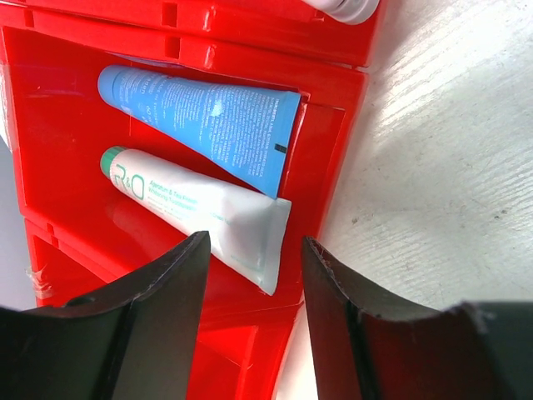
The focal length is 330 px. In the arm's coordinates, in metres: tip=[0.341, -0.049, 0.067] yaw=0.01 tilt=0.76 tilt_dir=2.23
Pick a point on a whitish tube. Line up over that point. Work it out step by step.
Whitish tube: pixel (245, 221)
Spot straight below the gripper: (253, 241)
Gap right in the picture ≈ -0.004 m
Gap up in the picture ≈ 0.009 m
Picture right, in the arm's axes = (cos(yaw), sin(yaw)) = (cos(0.01), sin(0.01)) = (1.000, 0.010)
Picture up, in the arm's axes = (-sin(yaw), cos(yaw)) = (-0.010, 1.000)
Move = gap right × picture right + gap up × picture up = -0.004 × (1.000, 0.010) + 0.009 × (-0.010, 1.000) = (-0.004, 0.009) m
New position = tip + move = (0.341, -0.049) + (-0.004, 0.009) = (0.337, -0.040) m
Length of the move = √((-0.004)² + 0.009²) = 0.010 m
Already lined up (within 0.02 m)? 0.010 < 0.02, so yes
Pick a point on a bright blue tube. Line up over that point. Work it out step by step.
Bright blue tube: pixel (237, 125)
Spot straight below the gripper: (253, 241)
Gap right in the picture ≈ -0.006 m
Gap up in the picture ≈ 0.051 m
Picture right, in the arm's axes = (cos(yaw), sin(yaw)) = (cos(0.01), sin(0.01)) = (1.000, 0.010)
Picture up, in the arm's axes = (-sin(yaw), cos(yaw)) = (-0.010, 1.000)
Move = gap right × picture right + gap up × picture up = -0.006 × (1.000, 0.010) + 0.051 × (-0.010, 1.000) = (-0.007, 0.051) m
New position = tip + move = (0.341, -0.049) + (-0.007, 0.051) = (0.334, 0.002) m
Length of the move = √((-0.007)² + 0.051²) = 0.051 m
Already lined up (within 0.02 m)? 0.051 ≥ 0.02, so no
